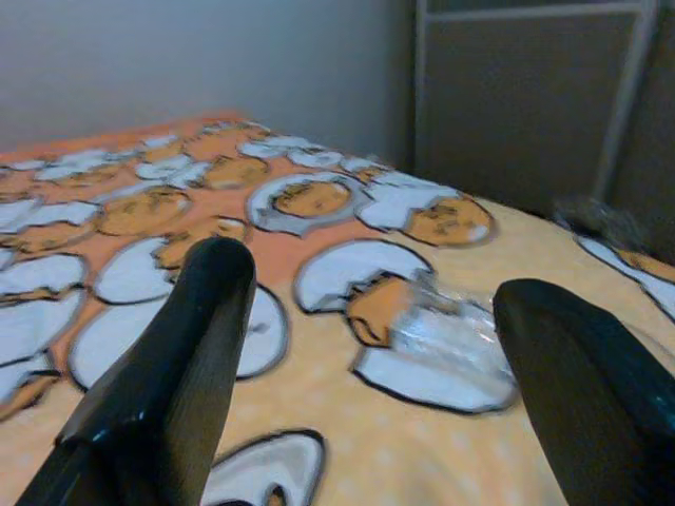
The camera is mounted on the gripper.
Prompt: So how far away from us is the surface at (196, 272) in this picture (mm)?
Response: 86 mm.

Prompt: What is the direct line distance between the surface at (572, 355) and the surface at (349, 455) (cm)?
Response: 22.8 cm.

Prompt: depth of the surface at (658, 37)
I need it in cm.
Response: 89.6 cm.

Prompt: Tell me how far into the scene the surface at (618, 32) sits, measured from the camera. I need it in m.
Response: 0.934 m.

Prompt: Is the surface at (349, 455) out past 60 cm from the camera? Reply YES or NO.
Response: NO.

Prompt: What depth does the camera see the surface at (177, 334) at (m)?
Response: 0.068 m.

